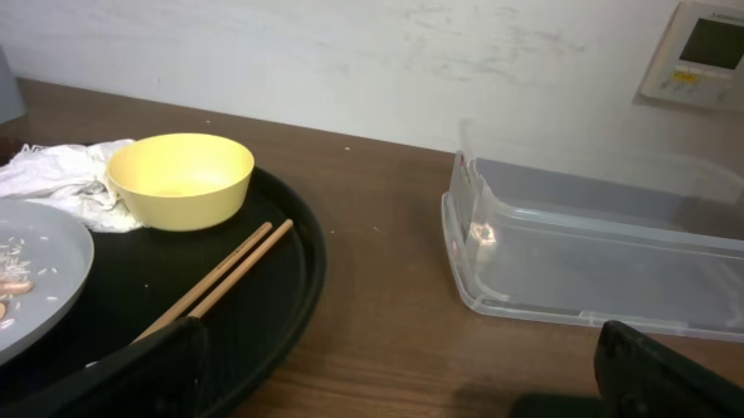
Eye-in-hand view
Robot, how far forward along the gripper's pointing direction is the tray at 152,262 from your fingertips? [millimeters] Around 197 mm to go.
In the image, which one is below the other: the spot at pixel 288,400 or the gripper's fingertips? The spot at pixel 288,400 appears below the gripper's fingertips in the image.
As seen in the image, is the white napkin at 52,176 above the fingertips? Yes.
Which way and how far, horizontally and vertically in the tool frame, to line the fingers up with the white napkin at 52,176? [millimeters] The gripper should go 293 mm left and 60 mm down.
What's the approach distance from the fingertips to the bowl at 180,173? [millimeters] Roughly 307 mm.
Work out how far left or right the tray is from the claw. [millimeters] Looks like 198 mm left.
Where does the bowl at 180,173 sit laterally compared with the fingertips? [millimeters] Looks like 223 mm left.
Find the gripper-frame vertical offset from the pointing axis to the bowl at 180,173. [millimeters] In the tool frame, the vertical correction needed to align with the bowl at 180,173 is 84 mm down.
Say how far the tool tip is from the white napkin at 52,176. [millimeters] I estimate 383 mm.
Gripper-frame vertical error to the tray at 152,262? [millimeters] The up/down move of the end effector in its own frame that lines it up with the tray at 152,262 is 116 mm down.
